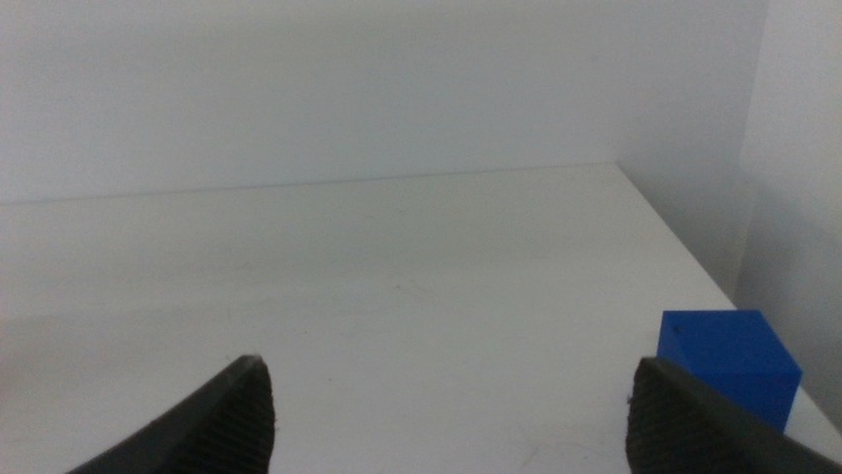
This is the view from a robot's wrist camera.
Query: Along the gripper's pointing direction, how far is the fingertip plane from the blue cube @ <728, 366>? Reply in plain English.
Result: The approach depth from the fingertips to the blue cube @ <728, 366> is about 14.3 centimeters.
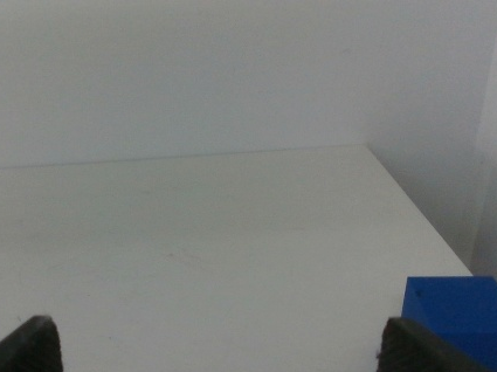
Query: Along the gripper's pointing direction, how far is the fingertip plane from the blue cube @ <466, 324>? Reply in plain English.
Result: The approach depth from the fingertips to the blue cube @ <466, 324> is about 14.4 centimeters.
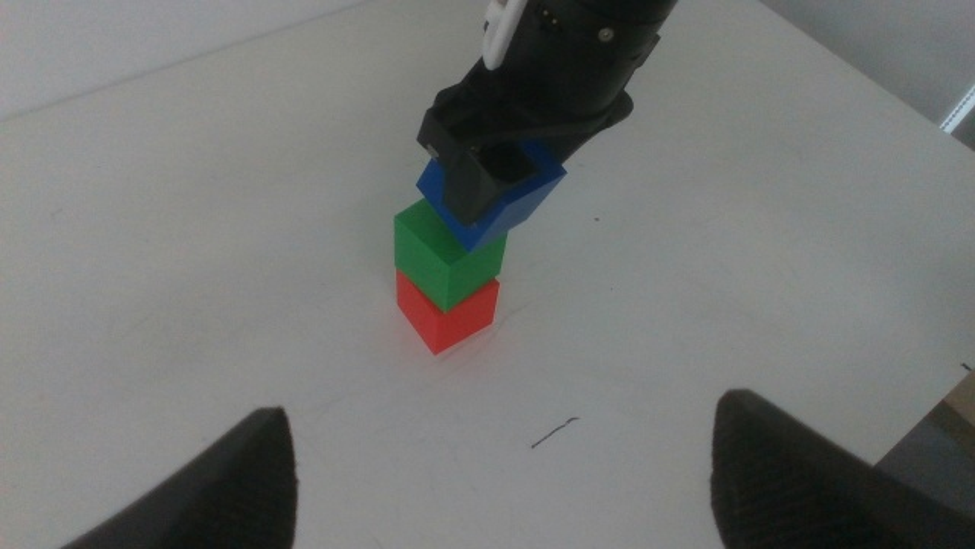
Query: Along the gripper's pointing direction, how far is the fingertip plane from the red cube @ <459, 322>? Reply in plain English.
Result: The approach depth from the fingertips to the red cube @ <459, 322> is about 32.4 centimeters.
